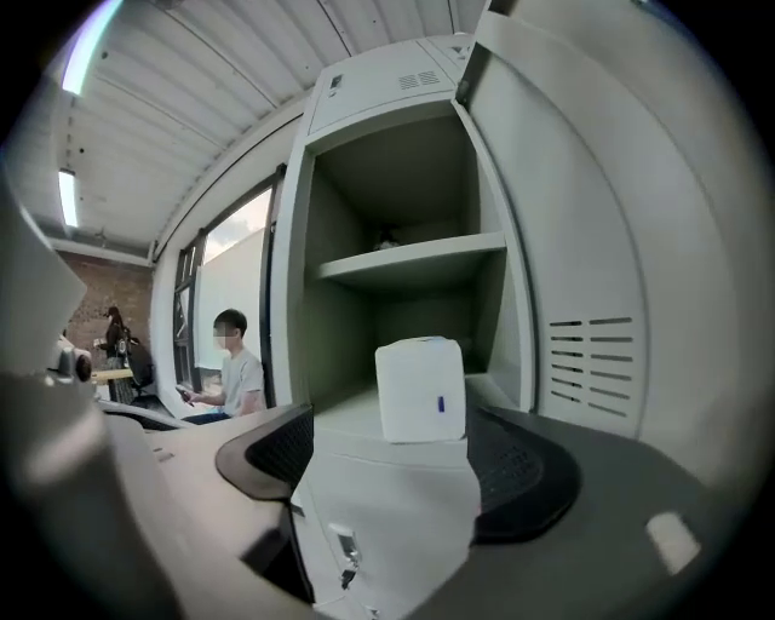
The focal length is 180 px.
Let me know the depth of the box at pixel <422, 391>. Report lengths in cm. 15.1
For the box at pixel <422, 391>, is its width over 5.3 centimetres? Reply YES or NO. YES
